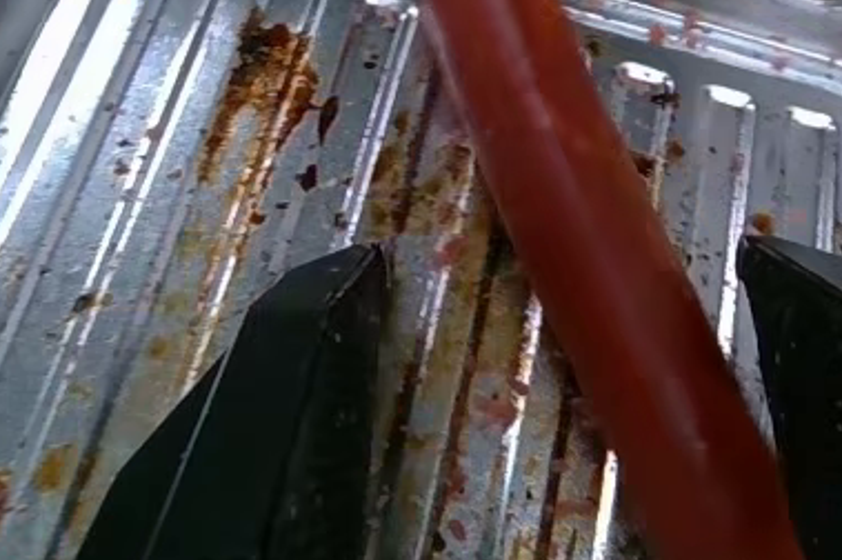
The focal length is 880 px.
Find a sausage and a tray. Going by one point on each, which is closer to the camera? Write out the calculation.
Sausage: pixel (700, 476), depth ≈ 8.8 cm
Tray: pixel (147, 90), depth ≈ 10.9 cm
Depths: 8.8 < 10.9
Closer to the camera: sausage
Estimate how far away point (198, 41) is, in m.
0.113
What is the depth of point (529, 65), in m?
0.101
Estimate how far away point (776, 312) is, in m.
0.102
